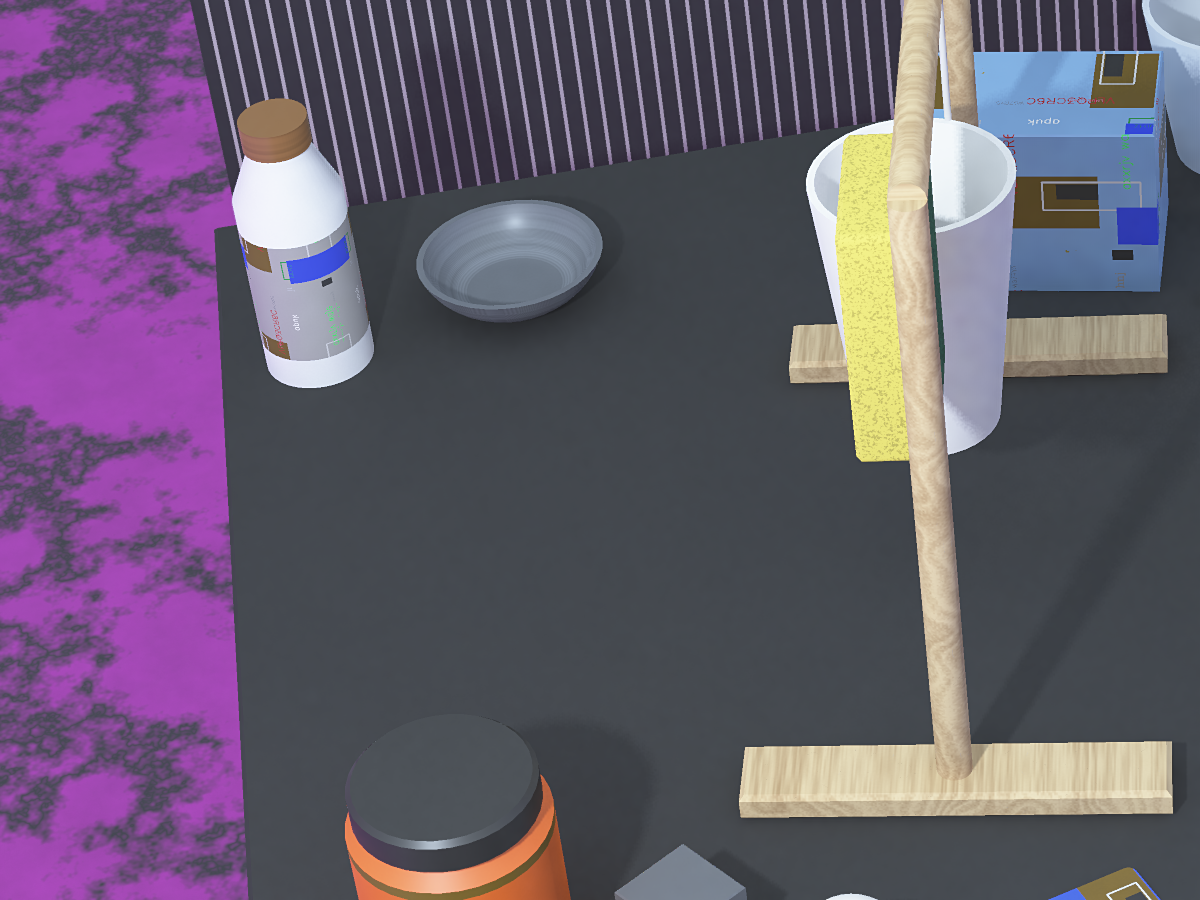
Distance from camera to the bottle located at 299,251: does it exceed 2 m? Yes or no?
No

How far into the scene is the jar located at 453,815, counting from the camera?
1.31 m

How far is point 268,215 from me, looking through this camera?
1.62 m

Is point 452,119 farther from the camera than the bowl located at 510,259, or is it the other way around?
Point 452,119

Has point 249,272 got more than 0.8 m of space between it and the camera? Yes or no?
Yes

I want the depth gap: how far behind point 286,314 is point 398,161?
0.43 m

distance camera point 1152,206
1.62 m

